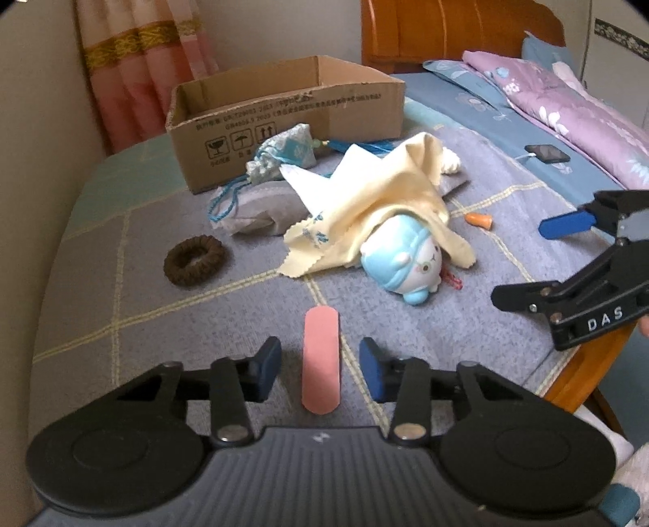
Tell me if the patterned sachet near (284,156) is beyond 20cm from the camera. yes
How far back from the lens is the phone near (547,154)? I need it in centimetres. approximately 56.0cm
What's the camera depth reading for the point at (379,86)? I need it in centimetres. approximately 26.9cm
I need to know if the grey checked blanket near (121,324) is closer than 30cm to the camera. yes
